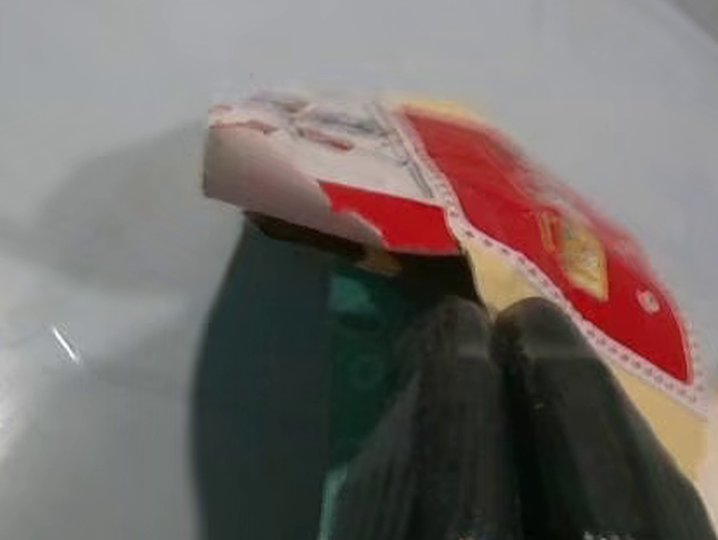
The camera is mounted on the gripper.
Pixel [685, 487] sits 65 mm from the camera.
Looking through the camera, pixel [609, 318] is about 140 mm away.
In camera coordinates, pixel [562, 301] has a depth of 132 mm.
Seen from the camera, pixel [557, 356] lies at a depth of 74 mm.
Looking through the camera, pixel [217, 372] is about 146 mm away.
